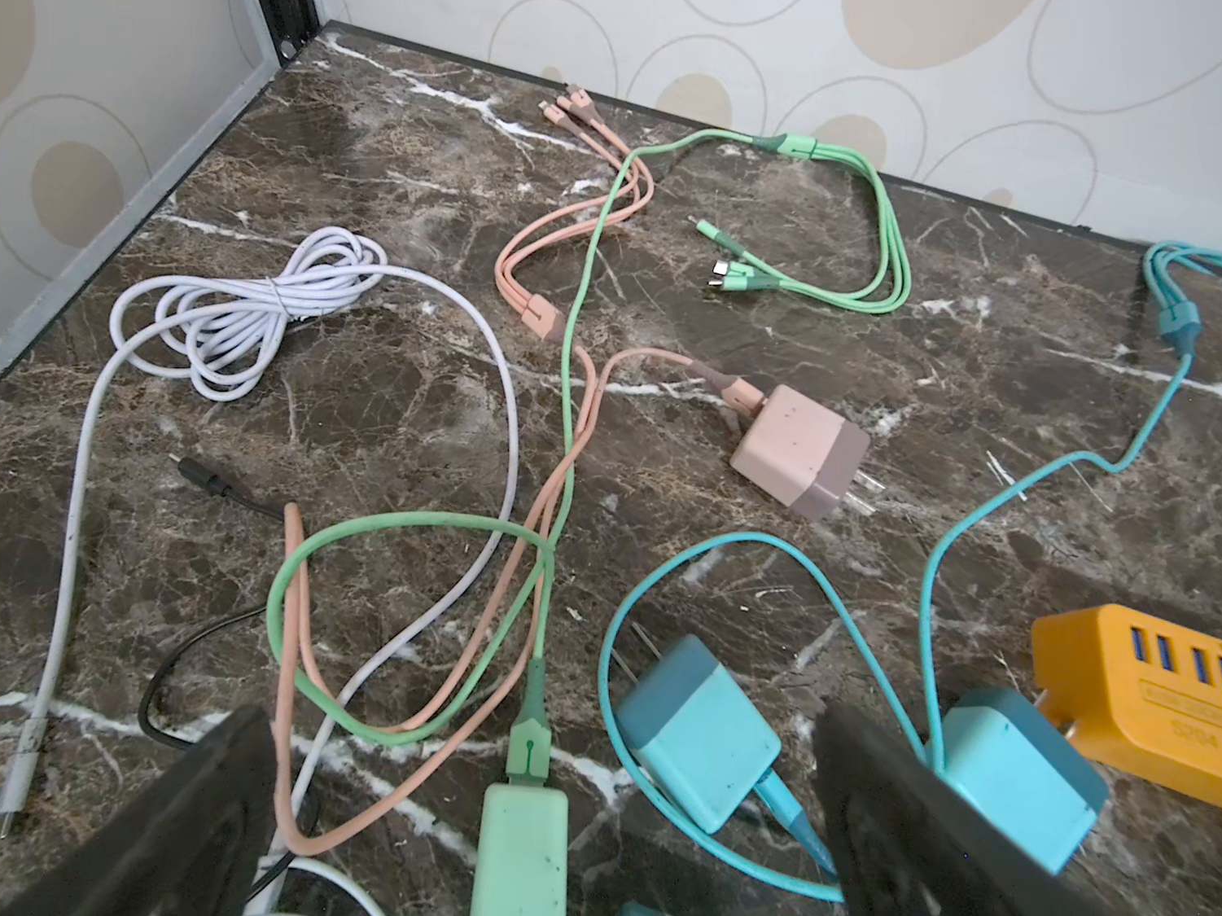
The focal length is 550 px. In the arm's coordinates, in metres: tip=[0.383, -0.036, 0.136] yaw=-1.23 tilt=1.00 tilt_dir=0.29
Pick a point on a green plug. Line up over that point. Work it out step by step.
Green plug: at (529, 732)
Going straight down, the gripper lands at: (508, 761)
Offset right in the image ≈ 0.007 m
Offset up in the image ≈ 0.009 m
Image right, in the arm's axes = (cos(yaw), sin(yaw)) = (cos(-1.23), sin(-1.23)) = (0.334, -0.942)
Image up, in the arm's axes = (-sin(yaw), cos(yaw)) = (0.942, 0.334)
Move = offset right × image right + offset up × image up = 0.007 × (0.334, -0.942) + 0.009 × (0.942, 0.334) = (0.011, -0.004) m
Target = tip + move = (0.383, -0.036) + (0.011, -0.004) = (0.394, -0.040) m
Distance to move = √(0.011² + (-0.004)²) = 0.012 m
Already lined up (within 0.02 m)? 0.012 < 0.02, so yes
